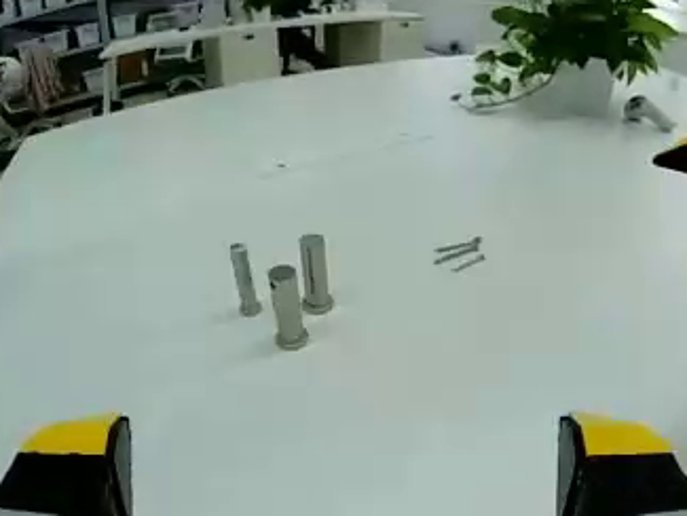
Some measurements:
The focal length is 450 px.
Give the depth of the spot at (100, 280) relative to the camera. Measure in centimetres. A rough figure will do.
40 centimetres.
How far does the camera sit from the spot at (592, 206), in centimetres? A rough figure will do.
50 centimetres.
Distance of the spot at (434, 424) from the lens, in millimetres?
269 millimetres.
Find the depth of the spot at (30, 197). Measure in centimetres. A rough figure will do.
58 centimetres.
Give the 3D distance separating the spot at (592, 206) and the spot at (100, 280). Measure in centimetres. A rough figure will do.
57 centimetres.
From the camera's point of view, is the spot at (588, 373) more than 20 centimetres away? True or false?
True.
